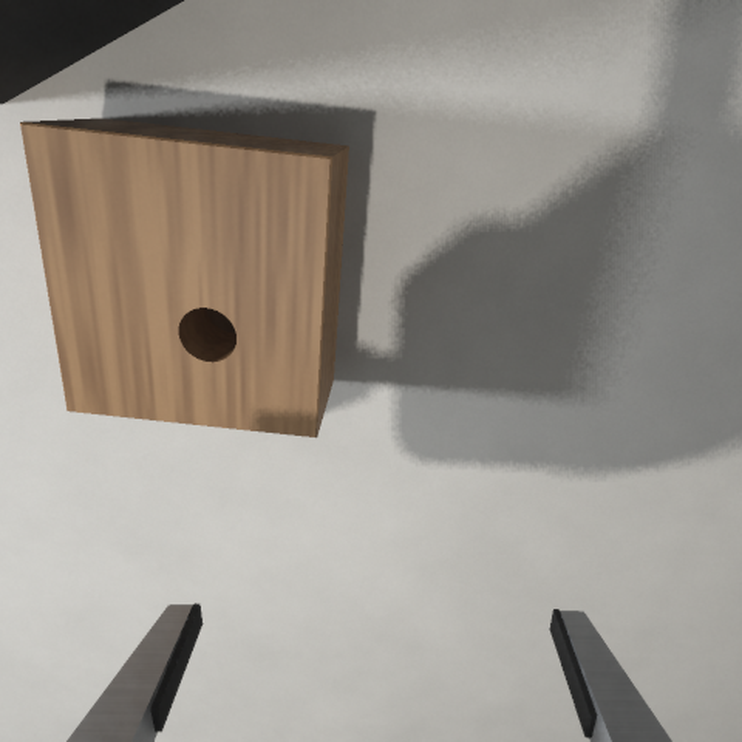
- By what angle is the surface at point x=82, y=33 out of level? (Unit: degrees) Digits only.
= 90
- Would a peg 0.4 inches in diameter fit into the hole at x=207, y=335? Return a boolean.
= true
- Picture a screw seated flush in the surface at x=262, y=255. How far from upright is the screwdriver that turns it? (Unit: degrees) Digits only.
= 0
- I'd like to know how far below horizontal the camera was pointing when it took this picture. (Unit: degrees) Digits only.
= 64
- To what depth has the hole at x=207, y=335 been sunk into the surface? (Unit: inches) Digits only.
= 0.8
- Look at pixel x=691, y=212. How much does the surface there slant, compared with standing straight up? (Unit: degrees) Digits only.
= 90
